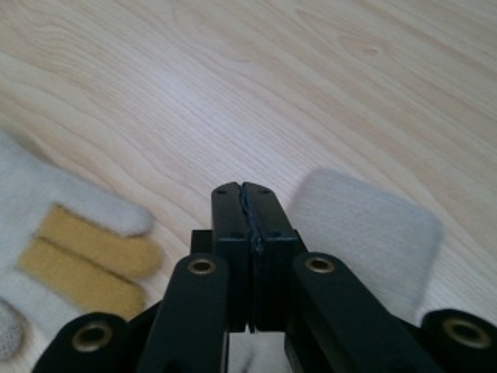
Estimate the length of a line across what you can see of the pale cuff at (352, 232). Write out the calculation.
Actual span: about 7.9 cm
Edges: (292, 202), (431, 272)
Span in the image = sqrt((431 - 292)^2 + (272 - 202)^2) = 156 px
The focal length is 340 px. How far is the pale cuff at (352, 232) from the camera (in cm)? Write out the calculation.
Distance from the camera = focal length * actual span / span in the image = 340 * 7.9 / 156 = 17.2 cm
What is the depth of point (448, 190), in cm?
19.2
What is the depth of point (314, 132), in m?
0.209
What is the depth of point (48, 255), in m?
0.168
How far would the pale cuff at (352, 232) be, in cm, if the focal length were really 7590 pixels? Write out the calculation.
Distance from the camera = focal length * actual span / span in the image = 7590 * 7.9 / 156 = 384.4 cm
